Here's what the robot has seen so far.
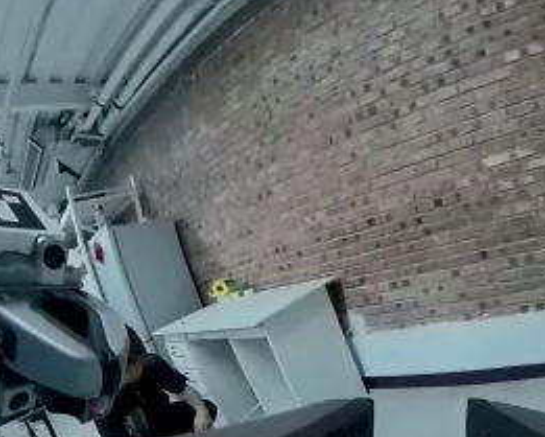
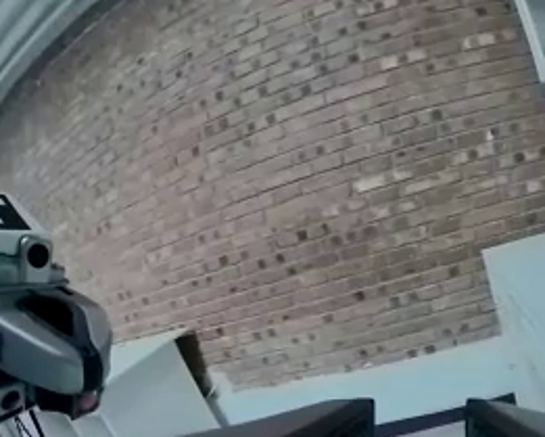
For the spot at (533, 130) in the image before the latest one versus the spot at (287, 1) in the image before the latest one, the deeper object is the spot at (287, 1) in the image before the latest one.
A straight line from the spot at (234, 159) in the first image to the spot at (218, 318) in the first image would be 1.01 m long.
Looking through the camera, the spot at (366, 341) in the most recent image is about 1.21 m away.
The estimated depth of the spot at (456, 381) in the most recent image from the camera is 1.04 m.
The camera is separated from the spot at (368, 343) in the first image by 1.72 m.
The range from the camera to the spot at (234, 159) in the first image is 2.25 m.
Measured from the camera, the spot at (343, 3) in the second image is 1.14 m away.
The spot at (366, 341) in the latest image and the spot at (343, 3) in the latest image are 1.36 m apart.
